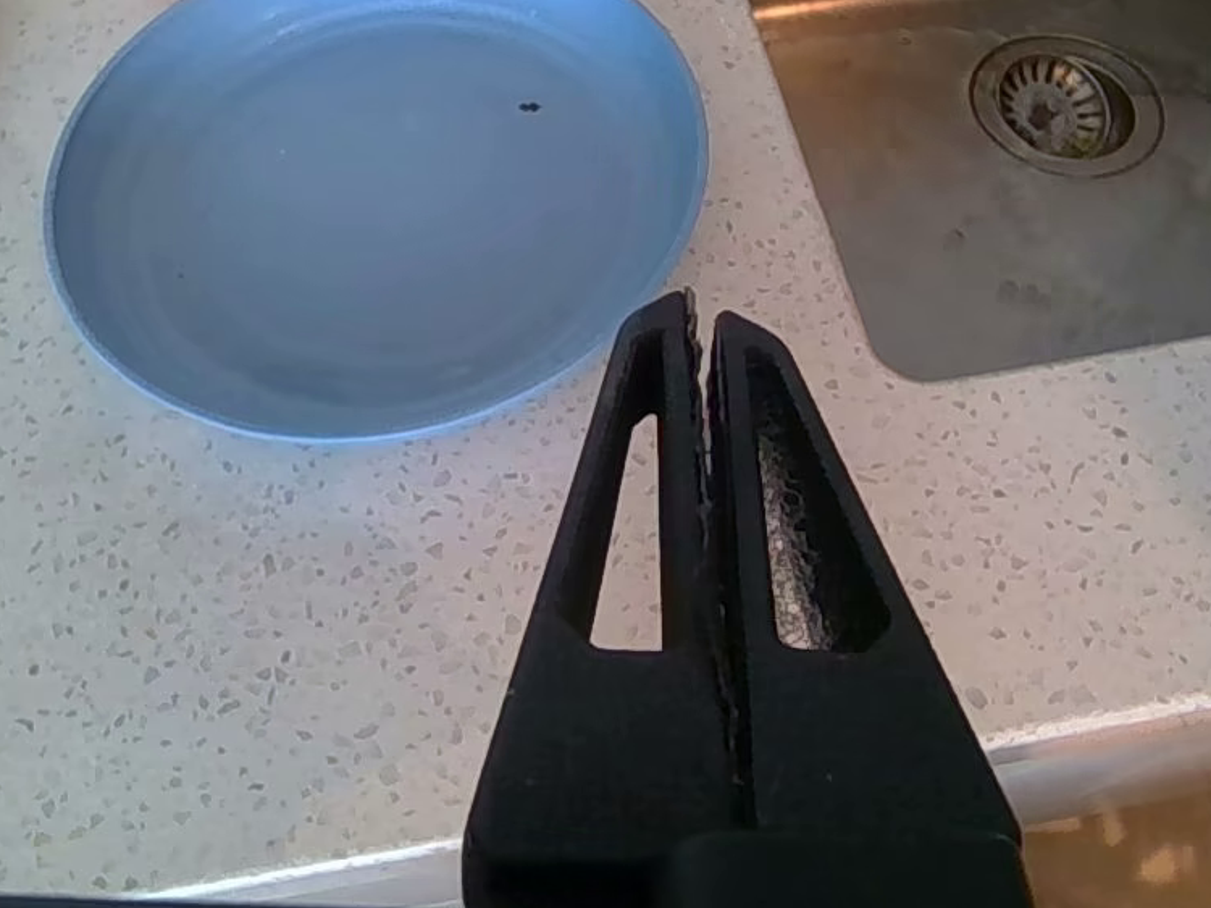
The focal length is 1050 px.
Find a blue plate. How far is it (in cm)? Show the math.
Location: (368, 173)
Opposite edges: (44, 224), (708, 151)
Apparent size = √((708 − 44)² + (224 − 151)²) = 668 px
True size ≈ 20.0 cm
Distance from the camera = focal length × true size ÷ apparent size = 1050 × 20.0 ÷ 668 = 31.4 cm
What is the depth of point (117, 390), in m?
0.314
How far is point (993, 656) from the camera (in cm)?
26.8
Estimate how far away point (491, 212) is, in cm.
33.8
